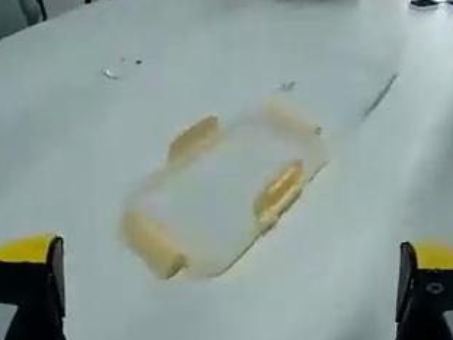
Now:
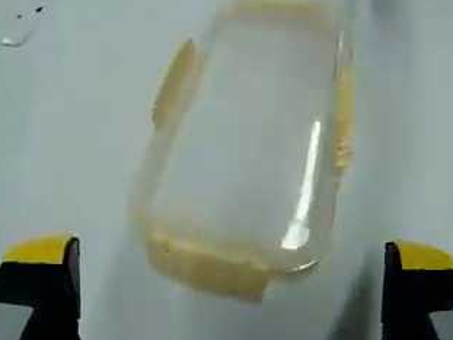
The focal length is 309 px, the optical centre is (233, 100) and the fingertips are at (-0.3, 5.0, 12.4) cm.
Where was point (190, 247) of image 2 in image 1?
[153, 235]
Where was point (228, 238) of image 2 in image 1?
[177, 240]
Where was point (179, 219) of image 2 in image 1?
[156, 218]
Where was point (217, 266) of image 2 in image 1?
[165, 254]
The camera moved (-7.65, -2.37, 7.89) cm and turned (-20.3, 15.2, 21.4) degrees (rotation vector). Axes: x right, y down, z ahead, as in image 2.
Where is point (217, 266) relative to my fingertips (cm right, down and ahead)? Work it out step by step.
Match in image 1: (165, 254)
Lens distortion: large, but it mostly cancels out here
Without the rotation = (165, 254) rotated by (20.3, -15.2, -21.4) degrees = (128, 169)
Shift in y = 169 - 266 = -97 px
Pixels from centre = 169 - 100 = 69 px
Depth = (focal length × move down - pixels from centre × move ahead) / shift = (309 × (-2.37) - 69 × 7.89) / (-97) = (-732.33 - 544.41) / (-97) = -1276.74 / (-97) = 13.2 cm
Right of the camera ≈ -0.7 cm
Down from the camera ≈ 7.9 cm
Offset = (right, down, depth) - fingertips = (-0.7, 7.9, 13.2) - (-0.3, 5.0, 12.4) = (-0.4, 2.9, 0.8) cm
If I closed now, would that point be between the fingertips? no
